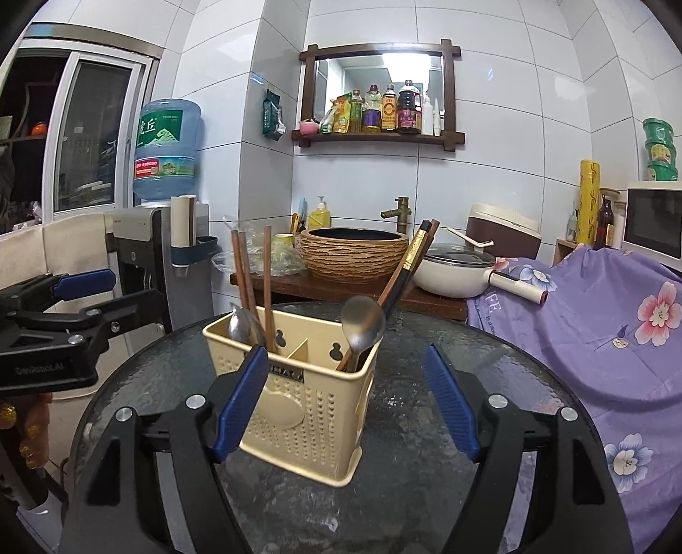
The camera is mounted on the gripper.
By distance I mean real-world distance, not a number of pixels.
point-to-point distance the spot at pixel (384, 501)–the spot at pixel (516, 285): 24.7 inches.
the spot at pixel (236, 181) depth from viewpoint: 35.0 inches.
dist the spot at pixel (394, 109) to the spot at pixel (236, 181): 27.4 inches.
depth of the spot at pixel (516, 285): 24.1 inches.
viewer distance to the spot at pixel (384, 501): 7.7 inches.
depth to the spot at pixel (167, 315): 32.3 inches.
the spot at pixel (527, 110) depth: 32.5 inches.
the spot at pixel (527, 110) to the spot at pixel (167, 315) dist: 67.4 inches.
